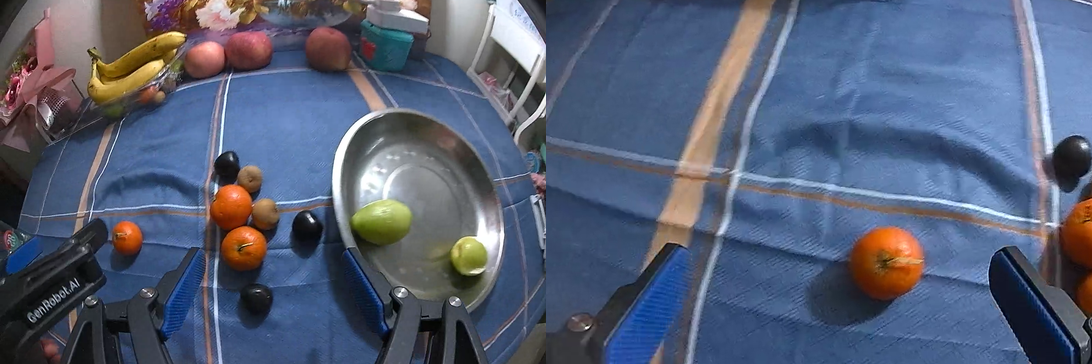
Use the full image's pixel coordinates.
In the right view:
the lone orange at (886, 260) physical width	37 mm
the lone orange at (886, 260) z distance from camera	161 mm
